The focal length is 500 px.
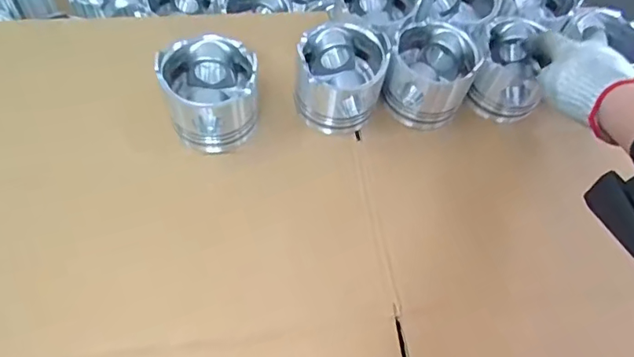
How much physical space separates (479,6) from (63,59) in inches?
19.62

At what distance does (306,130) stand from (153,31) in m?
0.238

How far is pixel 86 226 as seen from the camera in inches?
19.65

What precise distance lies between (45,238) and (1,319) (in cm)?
8.0

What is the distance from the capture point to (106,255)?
0.485 metres

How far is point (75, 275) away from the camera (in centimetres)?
47.0

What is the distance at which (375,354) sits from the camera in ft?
1.467

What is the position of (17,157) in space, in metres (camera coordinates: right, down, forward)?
(-0.315, -0.022, 0.534)

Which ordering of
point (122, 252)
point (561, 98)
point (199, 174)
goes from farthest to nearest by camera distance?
point (199, 174) → point (122, 252) → point (561, 98)

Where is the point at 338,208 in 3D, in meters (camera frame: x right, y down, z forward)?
(0.022, 0.031, 0.508)

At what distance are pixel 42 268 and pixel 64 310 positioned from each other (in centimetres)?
4.6

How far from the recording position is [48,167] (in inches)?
20.98

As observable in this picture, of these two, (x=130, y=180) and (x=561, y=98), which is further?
(x=130, y=180)

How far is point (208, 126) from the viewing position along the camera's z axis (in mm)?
488

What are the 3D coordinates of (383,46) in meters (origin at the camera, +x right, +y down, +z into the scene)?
(0.067, -0.133, 0.504)

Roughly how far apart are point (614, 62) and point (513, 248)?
195mm

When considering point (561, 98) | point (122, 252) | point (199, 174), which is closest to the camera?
point (561, 98)

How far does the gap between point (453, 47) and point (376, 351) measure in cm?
32.1

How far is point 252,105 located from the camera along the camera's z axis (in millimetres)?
514

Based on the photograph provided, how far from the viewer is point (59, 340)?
1.444ft

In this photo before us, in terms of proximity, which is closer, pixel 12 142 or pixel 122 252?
pixel 122 252

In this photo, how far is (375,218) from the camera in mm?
509
